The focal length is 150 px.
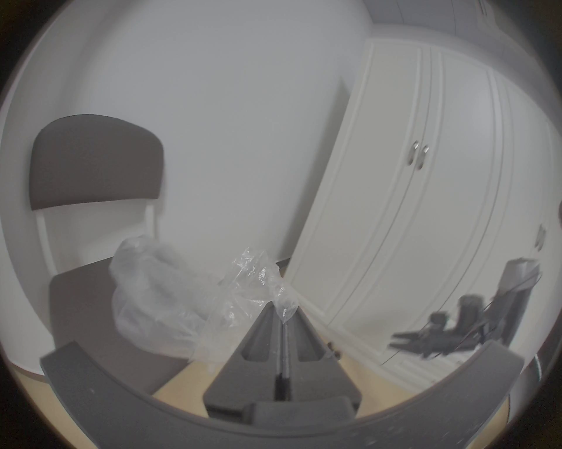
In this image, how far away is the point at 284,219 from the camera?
3.393ft

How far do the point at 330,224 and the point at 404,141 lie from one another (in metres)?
0.53

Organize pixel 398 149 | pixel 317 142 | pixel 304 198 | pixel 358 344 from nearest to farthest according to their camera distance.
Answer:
pixel 398 149
pixel 358 344
pixel 317 142
pixel 304 198

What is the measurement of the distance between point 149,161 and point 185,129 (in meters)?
0.17

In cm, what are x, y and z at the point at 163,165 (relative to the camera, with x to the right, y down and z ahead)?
(-37.7, -19.1, 39.2)

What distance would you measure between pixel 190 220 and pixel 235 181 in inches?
9.92

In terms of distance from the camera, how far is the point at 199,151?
1.510 ft

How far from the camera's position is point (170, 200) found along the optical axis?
463 mm

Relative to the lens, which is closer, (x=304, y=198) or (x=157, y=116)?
(x=157, y=116)

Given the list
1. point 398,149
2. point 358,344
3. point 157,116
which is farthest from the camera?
point 358,344

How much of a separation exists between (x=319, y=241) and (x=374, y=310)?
1.485 feet

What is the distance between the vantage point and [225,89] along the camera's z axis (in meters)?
0.40

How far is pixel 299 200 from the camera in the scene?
1.07 meters

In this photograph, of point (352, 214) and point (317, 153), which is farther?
point (317, 153)

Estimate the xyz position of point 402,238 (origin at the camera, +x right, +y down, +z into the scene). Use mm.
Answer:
(512, 55, 533)

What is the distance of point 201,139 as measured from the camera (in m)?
0.44

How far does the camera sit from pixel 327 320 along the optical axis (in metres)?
0.76

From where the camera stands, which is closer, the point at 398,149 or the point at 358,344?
the point at 398,149

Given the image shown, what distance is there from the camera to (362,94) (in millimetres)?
564

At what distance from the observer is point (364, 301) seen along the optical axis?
63.5 cm

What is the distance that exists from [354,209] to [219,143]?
0.64 meters

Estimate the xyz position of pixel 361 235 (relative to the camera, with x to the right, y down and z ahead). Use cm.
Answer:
(36.9, 4.6, 64.8)

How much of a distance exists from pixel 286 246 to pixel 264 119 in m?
0.93
